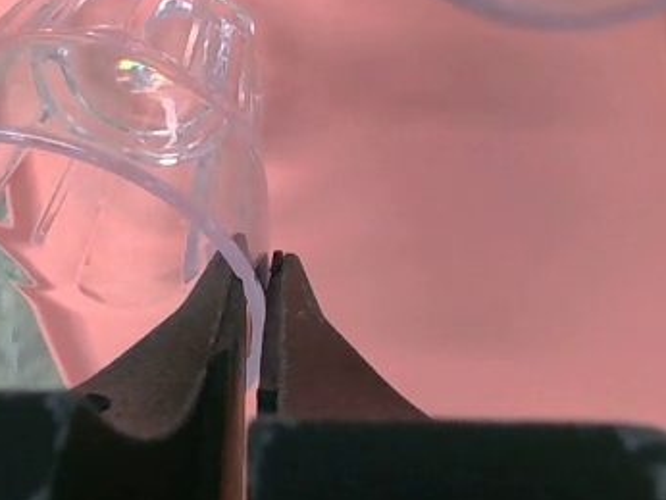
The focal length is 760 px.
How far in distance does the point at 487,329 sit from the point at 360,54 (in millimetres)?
103

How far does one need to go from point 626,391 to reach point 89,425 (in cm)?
26.1

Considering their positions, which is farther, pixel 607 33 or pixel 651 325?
pixel 651 325

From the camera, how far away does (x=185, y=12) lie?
0.208 metres

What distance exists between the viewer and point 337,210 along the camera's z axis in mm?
242

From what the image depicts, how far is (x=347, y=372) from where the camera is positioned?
0.088 m

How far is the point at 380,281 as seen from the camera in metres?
0.253

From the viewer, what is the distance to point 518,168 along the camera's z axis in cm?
23.7

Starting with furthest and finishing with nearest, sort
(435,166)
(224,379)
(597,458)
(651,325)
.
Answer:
(651,325) > (435,166) > (224,379) > (597,458)

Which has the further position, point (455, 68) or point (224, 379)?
point (455, 68)

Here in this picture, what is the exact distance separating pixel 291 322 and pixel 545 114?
15.3 cm

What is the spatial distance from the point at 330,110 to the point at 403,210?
0.040 metres

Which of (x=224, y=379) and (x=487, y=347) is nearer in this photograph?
(x=224, y=379)

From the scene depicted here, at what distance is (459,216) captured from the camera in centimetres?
24.4

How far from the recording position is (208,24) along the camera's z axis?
8.27 inches

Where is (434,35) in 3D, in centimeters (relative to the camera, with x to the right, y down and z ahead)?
(3.0, -6.4, 22.0)

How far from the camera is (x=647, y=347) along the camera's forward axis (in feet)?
0.868

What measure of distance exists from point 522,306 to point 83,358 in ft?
0.494

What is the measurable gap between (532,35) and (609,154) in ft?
0.150

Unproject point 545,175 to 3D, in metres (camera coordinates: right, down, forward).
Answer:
(0.067, -0.024, 0.239)

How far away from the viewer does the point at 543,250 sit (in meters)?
0.249

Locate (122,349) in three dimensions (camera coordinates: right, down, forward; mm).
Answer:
(-72, 34, 259)

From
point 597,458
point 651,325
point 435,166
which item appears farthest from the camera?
point 651,325
